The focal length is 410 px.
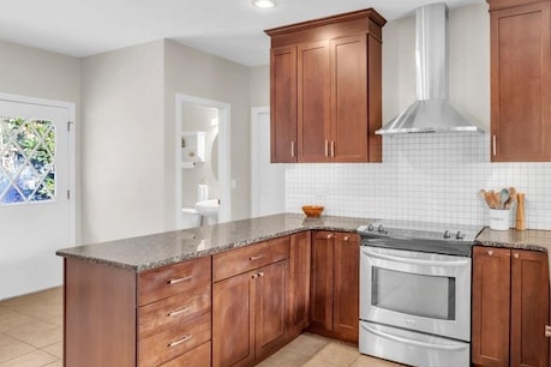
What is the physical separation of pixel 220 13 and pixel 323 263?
222 centimetres

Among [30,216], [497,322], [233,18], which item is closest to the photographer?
[497,322]

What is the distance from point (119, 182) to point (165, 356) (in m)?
2.83

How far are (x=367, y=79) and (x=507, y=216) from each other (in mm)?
1500

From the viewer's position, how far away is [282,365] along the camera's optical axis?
2922mm

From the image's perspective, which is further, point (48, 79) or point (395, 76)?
point (48, 79)

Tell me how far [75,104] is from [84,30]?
1.25 metres

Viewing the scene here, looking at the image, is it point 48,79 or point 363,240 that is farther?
point 48,79

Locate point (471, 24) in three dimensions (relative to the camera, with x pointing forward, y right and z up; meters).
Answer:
(3.07, 1.54, 1.25)

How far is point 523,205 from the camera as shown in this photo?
2889 mm

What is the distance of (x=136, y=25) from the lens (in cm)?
382

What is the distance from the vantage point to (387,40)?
350cm

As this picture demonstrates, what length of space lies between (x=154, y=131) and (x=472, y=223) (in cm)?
311

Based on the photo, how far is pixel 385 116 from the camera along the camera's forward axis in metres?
3.51

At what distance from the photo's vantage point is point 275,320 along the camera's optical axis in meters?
3.01

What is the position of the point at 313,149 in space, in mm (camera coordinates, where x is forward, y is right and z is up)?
(3631, 347, 304)

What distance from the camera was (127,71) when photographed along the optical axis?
455cm

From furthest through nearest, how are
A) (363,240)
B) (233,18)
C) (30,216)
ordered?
(30,216), (233,18), (363,240)

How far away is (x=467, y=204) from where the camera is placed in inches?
124

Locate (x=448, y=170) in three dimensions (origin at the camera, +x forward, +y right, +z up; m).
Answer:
(3.22, 1.40, 0.10)

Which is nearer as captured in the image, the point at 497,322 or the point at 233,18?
the point at 497,322

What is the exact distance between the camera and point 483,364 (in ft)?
8.44

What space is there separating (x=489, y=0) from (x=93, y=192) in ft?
14.5
